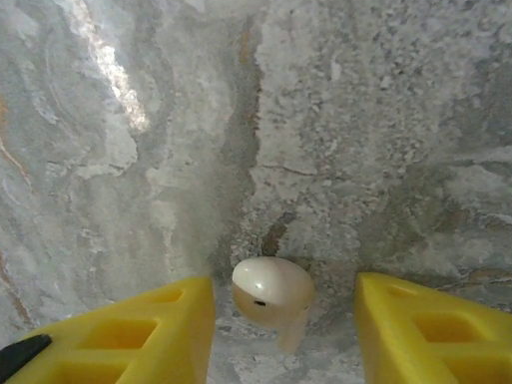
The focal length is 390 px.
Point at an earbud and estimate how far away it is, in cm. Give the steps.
Location: (273, 291)
Endpoints: (253, 321), (303, 268)
Size in pixels = √((303 - 253)² + (321 - 268)²) = 73 px
True size ≈ 1.7 cm
Depth = focal length × true size / size in pixels = 390 × 1.7 / 73 = 9.1 cm
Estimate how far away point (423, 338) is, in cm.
6.2
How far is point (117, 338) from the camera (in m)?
0.07
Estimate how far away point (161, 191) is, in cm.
8.6
